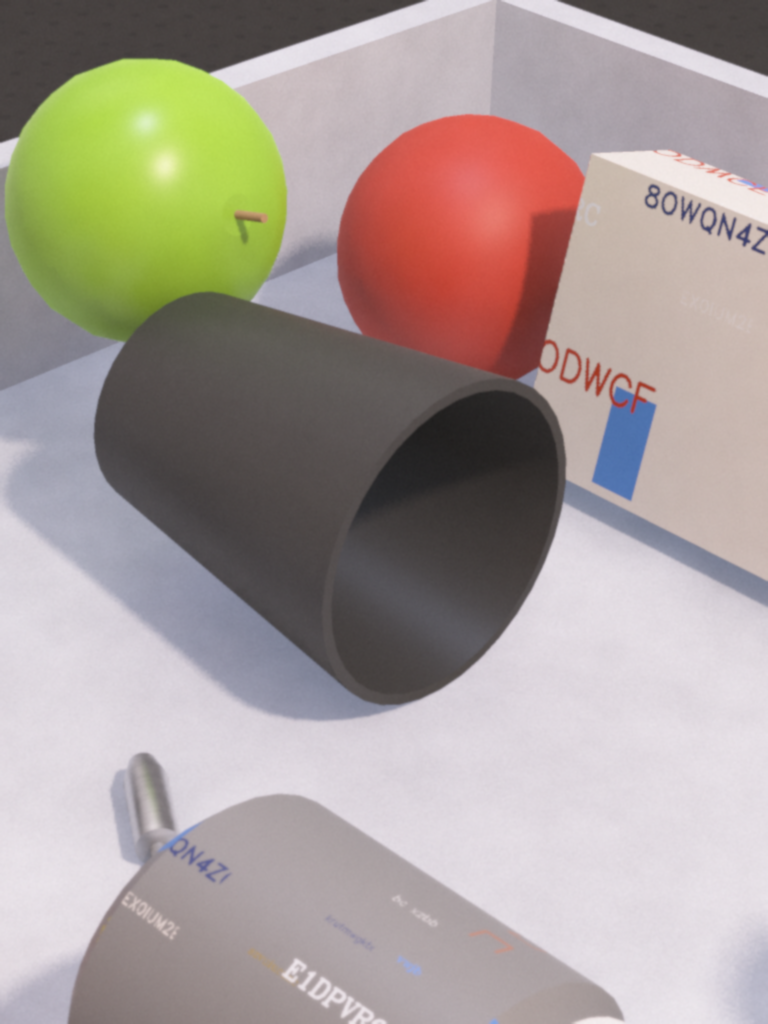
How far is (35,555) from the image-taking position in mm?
691

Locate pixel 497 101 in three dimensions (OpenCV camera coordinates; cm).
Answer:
(4.0, -14.3, 88.2)

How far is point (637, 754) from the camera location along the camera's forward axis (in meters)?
0.623

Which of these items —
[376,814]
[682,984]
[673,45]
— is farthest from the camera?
[673,45]

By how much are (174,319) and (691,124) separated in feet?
0.796

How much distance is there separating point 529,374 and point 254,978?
1.208 feet

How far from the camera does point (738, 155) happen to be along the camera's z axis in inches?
32.05

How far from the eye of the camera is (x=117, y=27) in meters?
2.710

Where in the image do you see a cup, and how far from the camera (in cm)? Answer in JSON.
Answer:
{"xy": [296, 462], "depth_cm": 60.1}

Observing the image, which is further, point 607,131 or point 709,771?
point 607,131

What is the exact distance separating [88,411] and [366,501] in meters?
0.119

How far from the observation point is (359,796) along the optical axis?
0.605 metres

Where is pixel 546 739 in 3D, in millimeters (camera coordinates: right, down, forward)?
(40, 56, 627)

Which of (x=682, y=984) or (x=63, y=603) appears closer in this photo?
(x=682, y=984)

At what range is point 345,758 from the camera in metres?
0.618

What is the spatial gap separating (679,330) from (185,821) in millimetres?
196

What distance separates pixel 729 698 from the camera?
0.645m

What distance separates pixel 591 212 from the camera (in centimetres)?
69.8
